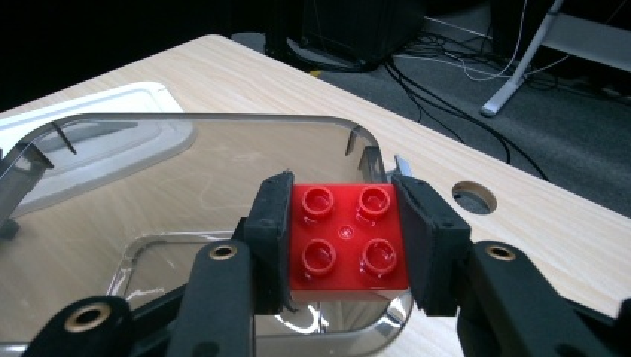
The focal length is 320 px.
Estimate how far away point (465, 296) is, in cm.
7.2
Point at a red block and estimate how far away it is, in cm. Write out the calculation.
Location: (347, 256)
Edges: (348, 185), (348, 299)
Apparent size = 299 - 185 = 114 px
Real size ≈ 3.4 cm
Distance from the camera = focal length * real size / apparent size = 320 * 3.4 / 114 = 9.5 cm
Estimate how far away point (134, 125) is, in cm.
23.6
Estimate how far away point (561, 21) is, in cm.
149.6
